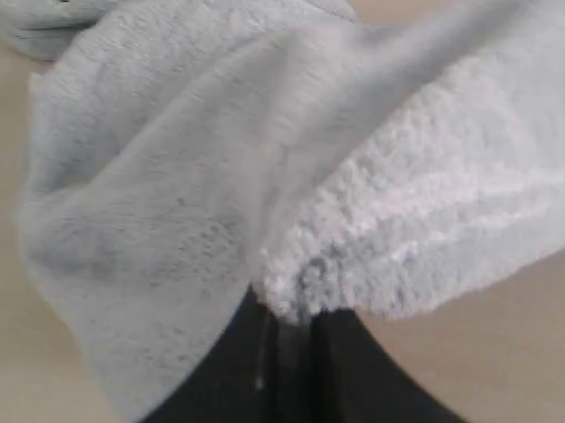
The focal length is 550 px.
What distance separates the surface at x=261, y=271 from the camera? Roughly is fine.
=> Depth: 10 centimetres.
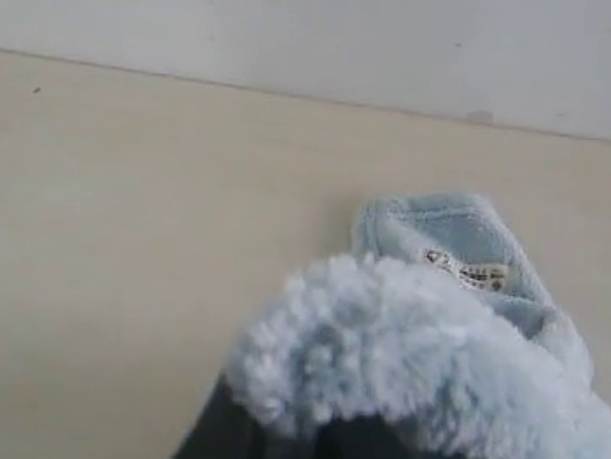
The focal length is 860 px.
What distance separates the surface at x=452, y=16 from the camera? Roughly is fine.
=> Depth: 58 centimetres.
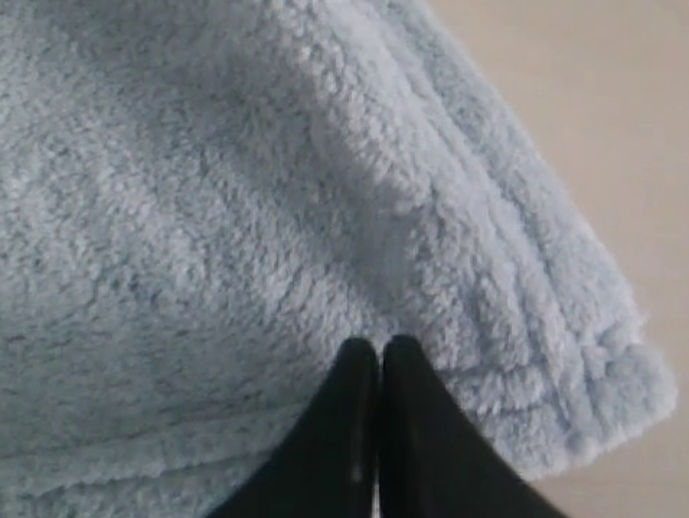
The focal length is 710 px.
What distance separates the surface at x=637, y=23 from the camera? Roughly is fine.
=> Depth: 13 centimetres.
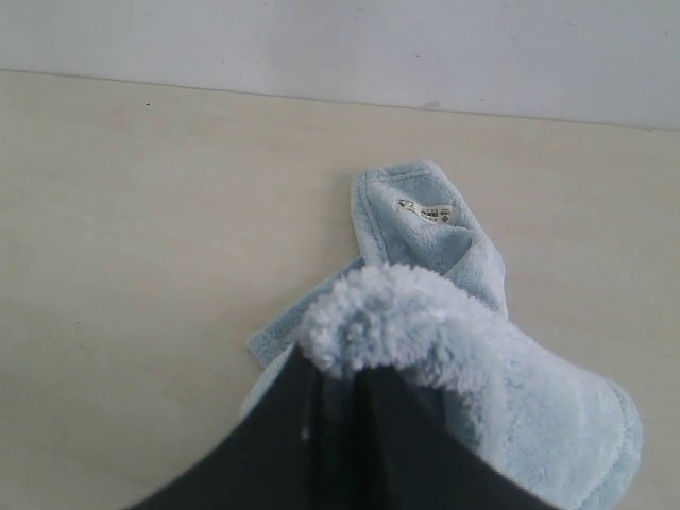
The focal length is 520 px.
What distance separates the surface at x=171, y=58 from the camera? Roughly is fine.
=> Depth: 69 centimetres.
